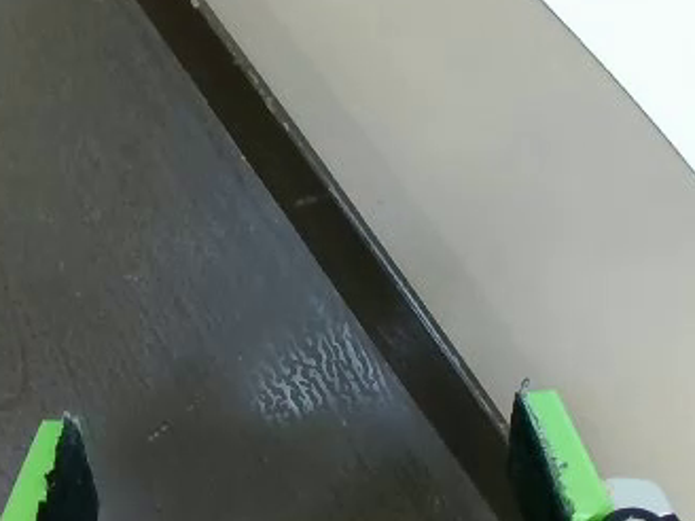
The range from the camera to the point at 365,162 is 24.4cm.
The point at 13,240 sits 24.6cm from the camera.
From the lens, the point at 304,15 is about 24.8cm away.
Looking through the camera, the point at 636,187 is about 24.0cm away.
